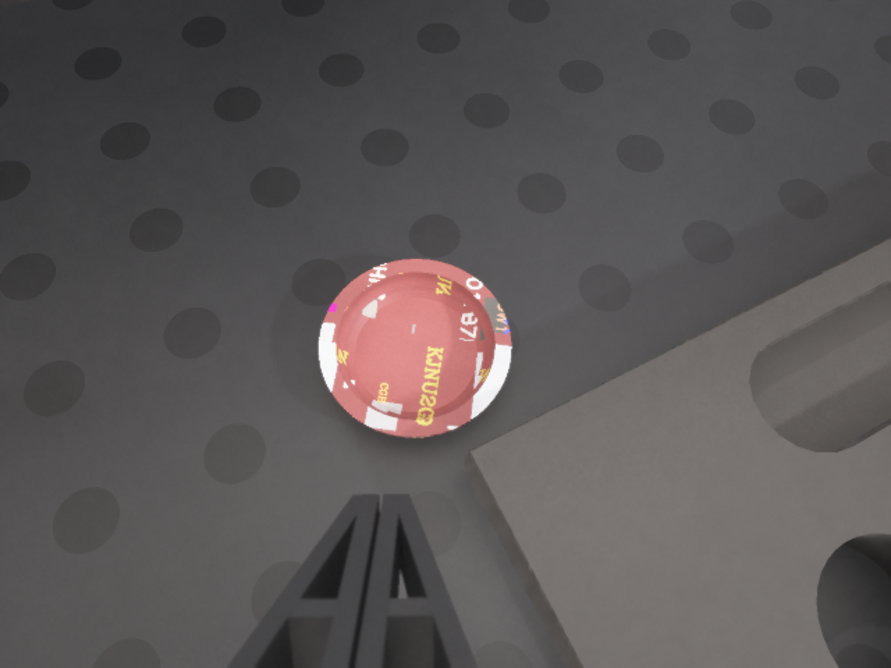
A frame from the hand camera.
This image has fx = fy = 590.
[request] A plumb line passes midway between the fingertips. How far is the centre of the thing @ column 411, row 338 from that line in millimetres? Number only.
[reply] 56
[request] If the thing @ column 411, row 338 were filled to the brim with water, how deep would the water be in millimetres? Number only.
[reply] 8
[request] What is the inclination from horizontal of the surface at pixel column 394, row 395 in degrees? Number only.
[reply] 0
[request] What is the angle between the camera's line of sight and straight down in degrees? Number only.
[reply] 24
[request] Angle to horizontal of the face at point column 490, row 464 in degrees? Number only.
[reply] 0
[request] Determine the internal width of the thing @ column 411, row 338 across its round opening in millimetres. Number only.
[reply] 47
